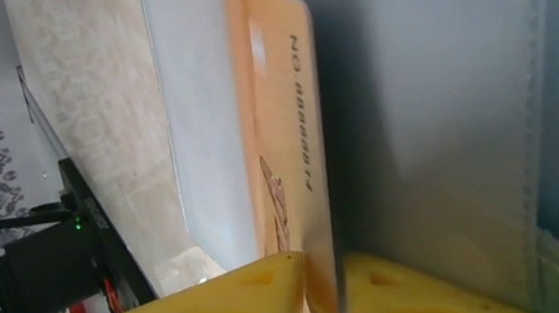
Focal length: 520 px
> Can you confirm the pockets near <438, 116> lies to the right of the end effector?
yes
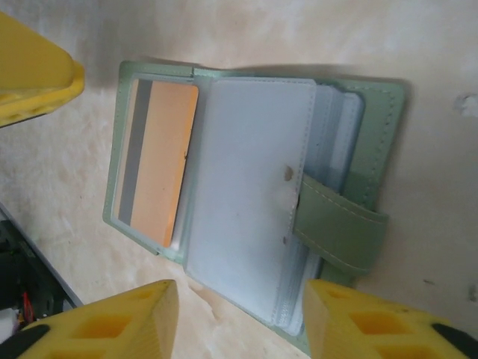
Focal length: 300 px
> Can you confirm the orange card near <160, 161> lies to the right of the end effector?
no
